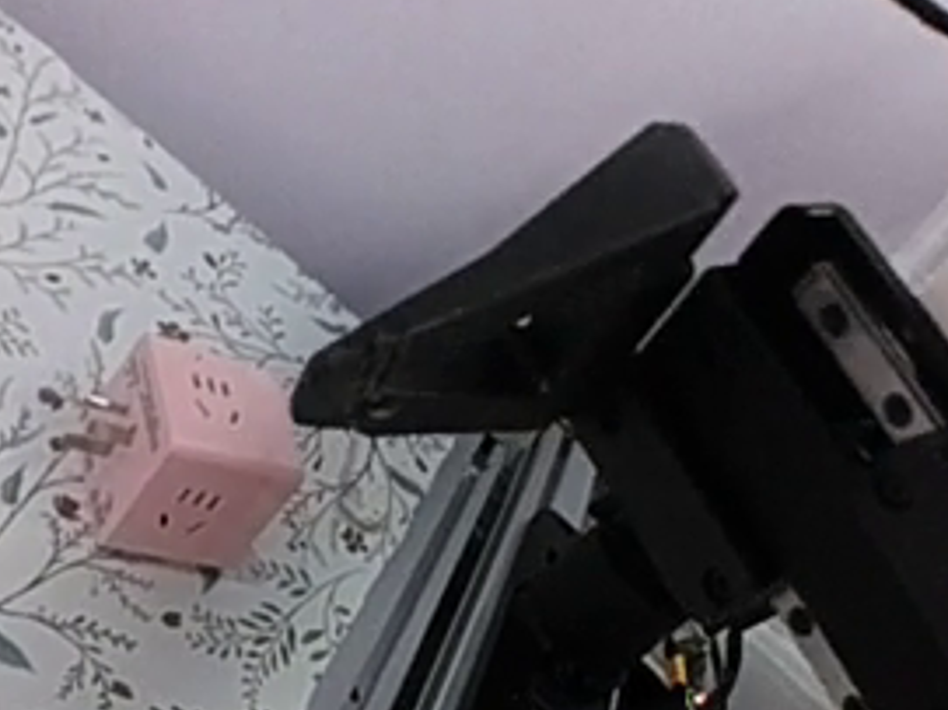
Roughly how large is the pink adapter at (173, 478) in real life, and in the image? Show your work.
Actual size ≈ 8.1 cm
Edges: (130, 551), (241, 365)
Size in pixels = √((241 - 130)² + (551 - 365)²) = 217 px
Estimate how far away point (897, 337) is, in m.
0.21
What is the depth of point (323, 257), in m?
0.72
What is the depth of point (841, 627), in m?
0.21
